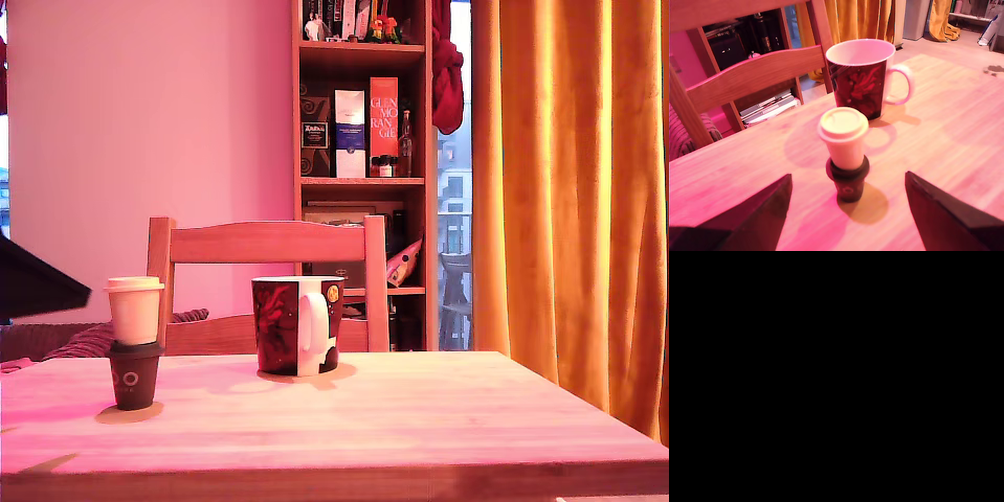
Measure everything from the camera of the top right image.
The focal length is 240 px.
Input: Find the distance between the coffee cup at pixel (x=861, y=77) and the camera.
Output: About 25.9cm
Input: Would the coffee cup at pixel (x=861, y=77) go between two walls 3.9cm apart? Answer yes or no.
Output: No
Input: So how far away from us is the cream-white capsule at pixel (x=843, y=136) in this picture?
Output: About 15.8cm
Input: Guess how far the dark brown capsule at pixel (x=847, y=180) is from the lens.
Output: About 18.2cm
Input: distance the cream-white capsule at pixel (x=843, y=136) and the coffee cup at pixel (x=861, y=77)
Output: About 12.1cm
